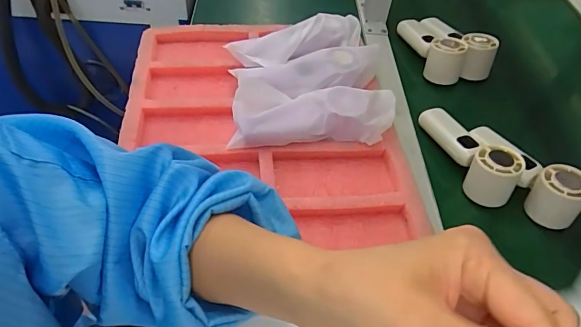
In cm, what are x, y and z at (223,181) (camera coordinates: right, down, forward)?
(-5.2, 1.4, 31.8)

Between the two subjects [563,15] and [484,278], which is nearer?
[484,278]

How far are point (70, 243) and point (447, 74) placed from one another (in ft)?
1.877

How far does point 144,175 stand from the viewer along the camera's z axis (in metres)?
0.300

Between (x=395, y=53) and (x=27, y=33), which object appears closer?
(x=395, y=53)

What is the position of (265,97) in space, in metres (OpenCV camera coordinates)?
(-0.030, -0.078, 0.480)

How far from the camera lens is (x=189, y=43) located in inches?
24.77

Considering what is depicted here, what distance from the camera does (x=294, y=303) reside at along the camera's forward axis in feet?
0.722

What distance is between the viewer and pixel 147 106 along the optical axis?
0.516 m

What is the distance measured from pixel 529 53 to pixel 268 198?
122.4 centimetres

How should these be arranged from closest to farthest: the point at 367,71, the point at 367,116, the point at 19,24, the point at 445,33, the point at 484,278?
the point at 484,278 → the point at 367,116 → the point at 367,71 → the point at 445,33 → the point at 19,24

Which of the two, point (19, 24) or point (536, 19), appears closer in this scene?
point (19, 24)

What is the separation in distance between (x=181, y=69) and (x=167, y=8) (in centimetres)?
28.9

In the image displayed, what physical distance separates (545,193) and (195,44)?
1.695ft

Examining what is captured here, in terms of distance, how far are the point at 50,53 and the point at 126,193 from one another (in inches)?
28.05

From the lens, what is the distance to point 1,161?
0.218 m

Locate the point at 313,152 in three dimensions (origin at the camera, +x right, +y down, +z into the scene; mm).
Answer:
(28, -13, 489)

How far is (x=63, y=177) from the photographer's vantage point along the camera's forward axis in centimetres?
26.2

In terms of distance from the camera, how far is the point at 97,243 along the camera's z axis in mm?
256

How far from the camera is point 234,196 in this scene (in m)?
0.315

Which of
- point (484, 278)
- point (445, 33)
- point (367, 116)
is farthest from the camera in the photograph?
point (445, 33)

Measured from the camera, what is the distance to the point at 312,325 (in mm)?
221

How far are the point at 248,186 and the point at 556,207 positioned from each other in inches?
14.29
